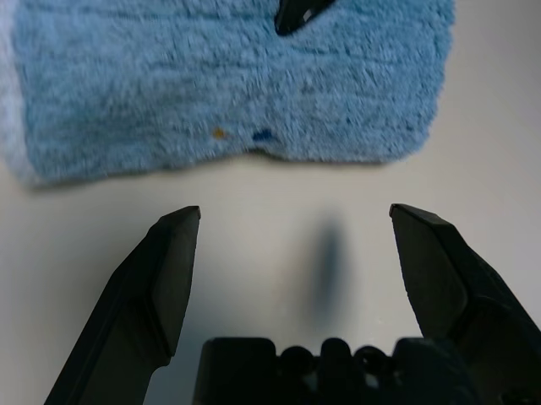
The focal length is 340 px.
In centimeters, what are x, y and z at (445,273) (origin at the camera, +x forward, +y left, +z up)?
(8.3, -4.4, -1.7)

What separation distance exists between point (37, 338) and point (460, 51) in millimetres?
261

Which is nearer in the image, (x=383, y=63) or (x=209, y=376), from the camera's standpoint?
(x=209, y=376)

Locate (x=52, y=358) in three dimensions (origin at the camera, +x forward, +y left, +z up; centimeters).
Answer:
(12.0, 7.9, -5.6)

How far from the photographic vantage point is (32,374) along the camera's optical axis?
0.117 meters

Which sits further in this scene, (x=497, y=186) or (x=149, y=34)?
(x=497, y=186)

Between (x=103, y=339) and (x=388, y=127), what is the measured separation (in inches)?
5.35

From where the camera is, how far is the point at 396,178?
0.168 metres

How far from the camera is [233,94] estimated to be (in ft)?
0.430

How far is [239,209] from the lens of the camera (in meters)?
0.150

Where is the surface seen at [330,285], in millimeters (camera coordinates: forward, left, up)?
(146, -26, -36)

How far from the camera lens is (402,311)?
0.147 metres

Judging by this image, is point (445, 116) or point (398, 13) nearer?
point (398, 13)

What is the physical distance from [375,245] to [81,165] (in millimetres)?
132

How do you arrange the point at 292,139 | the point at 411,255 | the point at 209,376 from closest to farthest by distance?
the point at 209,376
the point at 411,255
the point at 292,139

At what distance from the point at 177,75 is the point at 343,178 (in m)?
0.088

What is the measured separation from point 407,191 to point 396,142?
0.090 feet

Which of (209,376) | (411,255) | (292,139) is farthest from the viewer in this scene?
(292,139)

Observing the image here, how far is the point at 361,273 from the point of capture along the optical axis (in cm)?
15.0

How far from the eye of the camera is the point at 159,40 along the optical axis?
0.118m

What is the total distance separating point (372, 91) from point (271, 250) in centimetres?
8.0

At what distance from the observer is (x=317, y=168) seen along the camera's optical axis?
0.534 ft

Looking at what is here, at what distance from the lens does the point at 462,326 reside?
7.6 centimetres
